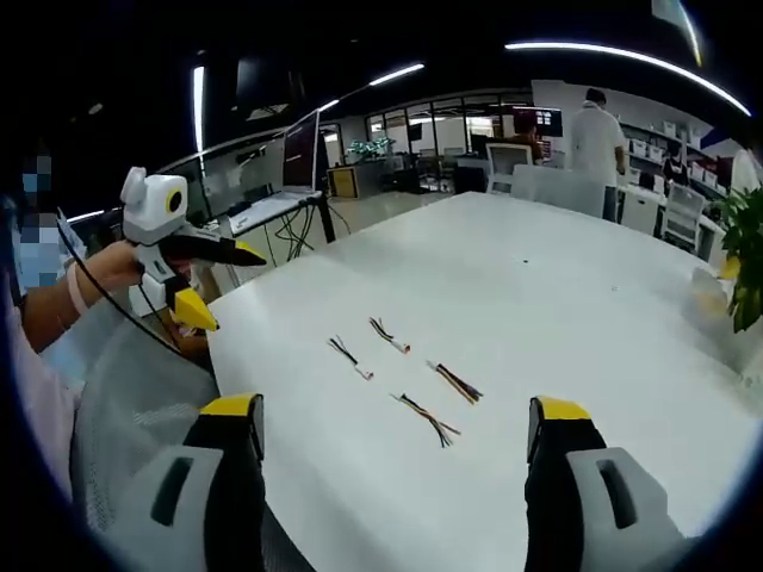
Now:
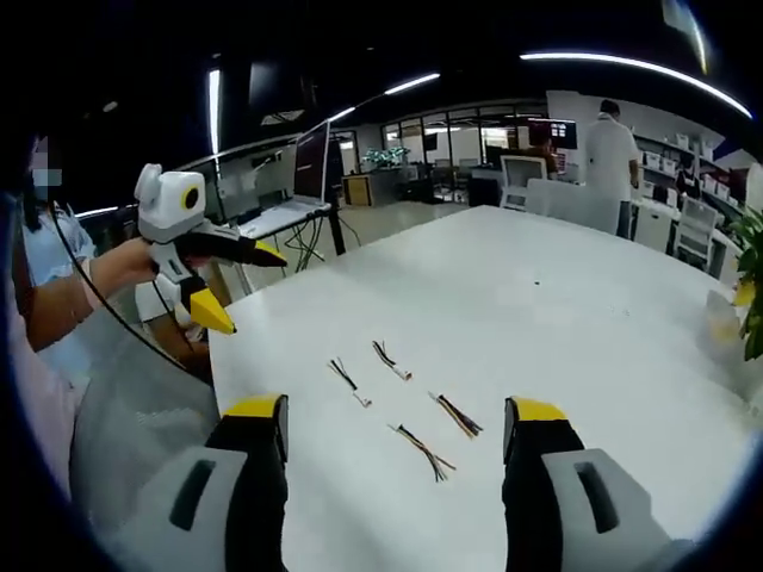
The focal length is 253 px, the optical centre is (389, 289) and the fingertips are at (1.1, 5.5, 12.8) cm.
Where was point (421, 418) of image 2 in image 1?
[422, 387]
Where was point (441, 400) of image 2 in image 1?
[440, 368]
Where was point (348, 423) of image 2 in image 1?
[351, 396]
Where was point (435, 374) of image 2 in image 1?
[433, 346]
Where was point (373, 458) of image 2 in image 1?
[378, 427]
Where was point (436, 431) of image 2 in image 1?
[437, 398]
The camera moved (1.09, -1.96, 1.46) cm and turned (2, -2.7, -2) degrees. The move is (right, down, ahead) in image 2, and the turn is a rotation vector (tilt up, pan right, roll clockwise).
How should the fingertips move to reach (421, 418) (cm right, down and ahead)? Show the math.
Match in image 1: (422, 387)
Lens distortion: too large to triangulate
Estimated depth ≈ 25.1 cm
Right of the camera ≈ 3.5 cm
Down from the camera ≈ 14.2 cm
Offset = (right, down, depth) - fingertips = (3.5, 14.2, 25.1) - (1.1, 5.5, 12.8) = (2.4, 8.7, 12.3) cm
If I closed now, would that point be between the fingertips? no
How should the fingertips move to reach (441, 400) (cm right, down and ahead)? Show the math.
Match in image 1: (440, 368)
Lens distortion: too large to triangulate
Estimated depth ≈ 26.9 cm
Right of the camera ≈ 6.0 cm
Down from the camera ≈ 12.8 cm
Offset = (right, down, depth) - fingertips = (6.0, 12.8, 26.9) - (1.1, 5.5, 12.8) = (4.9, 7.3, 14.1) cm
If I closed now, would that point be between the fingertips? no
